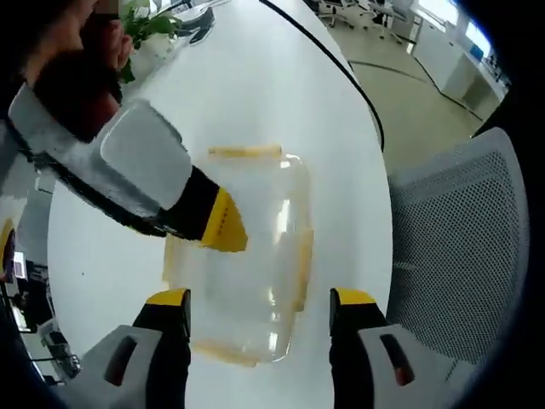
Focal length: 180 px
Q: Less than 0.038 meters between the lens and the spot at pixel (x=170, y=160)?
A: Nope.
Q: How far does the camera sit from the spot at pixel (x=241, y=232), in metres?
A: 0.101
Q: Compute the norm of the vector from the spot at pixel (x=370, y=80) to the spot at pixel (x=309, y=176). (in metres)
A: 1.630
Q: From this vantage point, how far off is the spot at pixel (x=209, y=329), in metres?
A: 0.183
